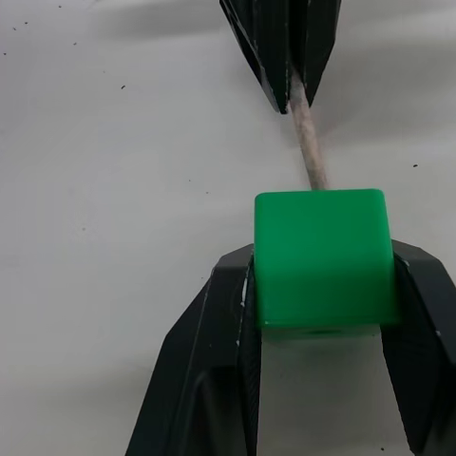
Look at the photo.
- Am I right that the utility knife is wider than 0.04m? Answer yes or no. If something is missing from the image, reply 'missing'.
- missing
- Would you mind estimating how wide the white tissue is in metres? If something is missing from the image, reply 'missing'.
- missing
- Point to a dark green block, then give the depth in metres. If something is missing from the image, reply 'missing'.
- (323, 256), 0.074m
